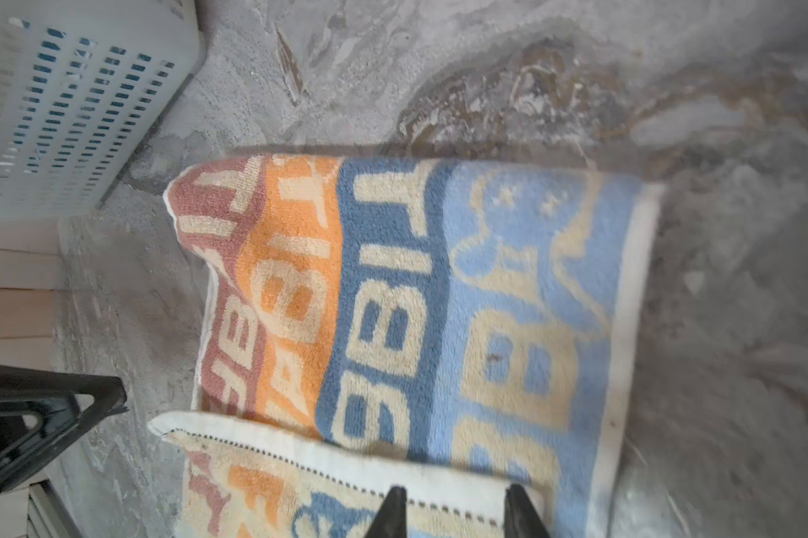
Operator: Quick one: in the hand's frame, is the white basket seen at (81, 48) up or down from the tool line, and how far (centimeters)? Tell me briefly.
Robot: That's 11.2 cm up, gripper frame.
Operator: gap between jaw tips and the towel seen at (422, 309) (centimeters)? Tell me briefly.
Robot: 6.9 cm.
Operator: The white basket seen at (81, 48) — depth (centimeters)? Tell me briefly.
Robot: That's 21.9 cm.
Operator: left or right of the jaws: the white basket seen at (81, 48)
Tell me briefly.
Robot: Pretty sure it's left.
